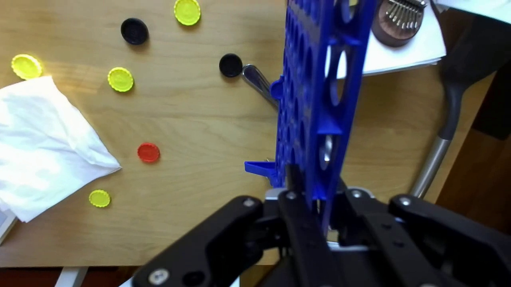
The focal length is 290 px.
Of the left or right border of the picture, which does the kalimba sit away from?
Answer:
Left.
With zero at the image's left edge, would a horizontal ruler reading at the kalimba exceed one at the red disc?
Answer:
Yes.
If a level laser beam moves downward across the image from its top, which of the red disc or the kalimba does it cross first?
Answer:
The kalimba.
